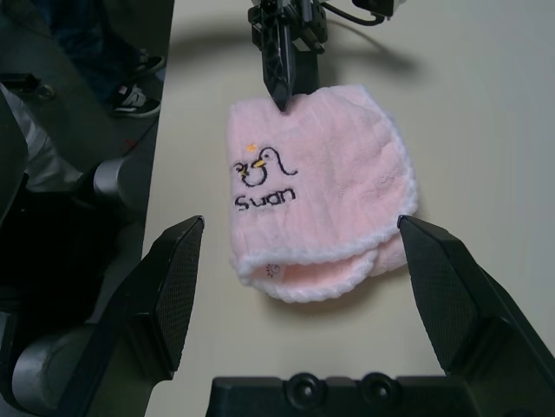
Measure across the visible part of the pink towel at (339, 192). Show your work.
Real size ≈ 12.8 cm
Opposite edges: (231, 197), (416, 190)
Size in pixels = √((416 − 231)² + (197 − 190)²) = 185 px
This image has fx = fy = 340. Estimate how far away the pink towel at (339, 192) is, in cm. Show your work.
Distance from the camera = focal length × real size / size in pixels = 340 × 12.8 / 185 = 23.5 cm
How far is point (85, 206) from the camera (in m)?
0.43
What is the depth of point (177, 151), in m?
0.32
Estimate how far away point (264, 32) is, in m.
0.29
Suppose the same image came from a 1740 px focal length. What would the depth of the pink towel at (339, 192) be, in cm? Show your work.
Distance from the camera = focal length × real size / size in pixels = 1740 × 12.8 / 185 = 120.4 cm
